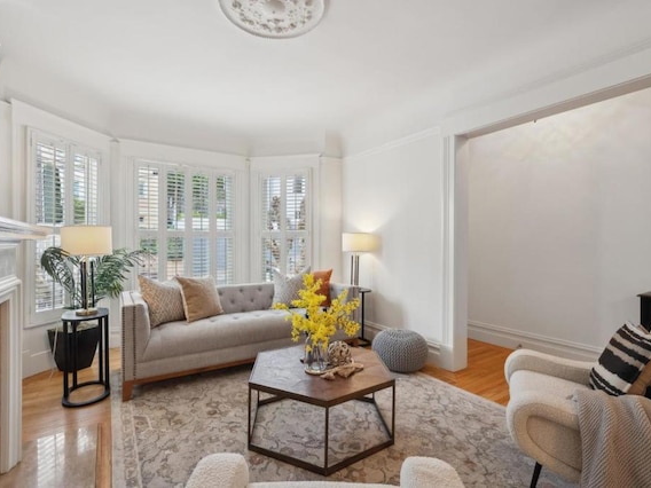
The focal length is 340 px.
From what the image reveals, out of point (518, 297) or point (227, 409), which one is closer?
point (227, 409)

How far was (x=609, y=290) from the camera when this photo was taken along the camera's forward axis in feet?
11.3

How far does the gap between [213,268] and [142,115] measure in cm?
215

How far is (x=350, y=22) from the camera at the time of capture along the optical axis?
94.4 inches

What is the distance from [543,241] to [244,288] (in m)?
3.47

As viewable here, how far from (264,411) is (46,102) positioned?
3.51 m

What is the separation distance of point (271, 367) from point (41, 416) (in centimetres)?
175

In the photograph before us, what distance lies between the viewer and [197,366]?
302cm

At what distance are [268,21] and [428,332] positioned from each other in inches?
126

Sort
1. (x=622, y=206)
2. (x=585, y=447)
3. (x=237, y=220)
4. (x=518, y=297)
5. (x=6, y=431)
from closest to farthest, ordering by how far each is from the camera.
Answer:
1. (x=585, y=447)
2. (x=6, y=431)
3. (x=622, y=206)
4. (x=518, y=297)
5. (x=237, y=220)

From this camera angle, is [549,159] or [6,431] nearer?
[6,431]

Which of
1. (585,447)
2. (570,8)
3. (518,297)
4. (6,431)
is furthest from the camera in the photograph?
(518,297)

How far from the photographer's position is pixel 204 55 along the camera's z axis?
9.21ft

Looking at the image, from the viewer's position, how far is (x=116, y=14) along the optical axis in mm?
2287

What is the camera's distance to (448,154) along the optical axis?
344 centimetres

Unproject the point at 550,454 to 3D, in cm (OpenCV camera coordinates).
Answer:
(103, 96, 159)

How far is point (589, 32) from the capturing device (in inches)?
96.3

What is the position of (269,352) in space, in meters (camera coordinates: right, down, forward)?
(-0.43, 0.84, 2.63)

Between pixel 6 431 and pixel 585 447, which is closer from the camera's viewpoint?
pixel 585 447

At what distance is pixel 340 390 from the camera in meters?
2.01

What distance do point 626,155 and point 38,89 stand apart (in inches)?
222

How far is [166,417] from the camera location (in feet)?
8.05

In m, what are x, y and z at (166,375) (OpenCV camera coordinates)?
(-1.36, 1.13, 2.89)
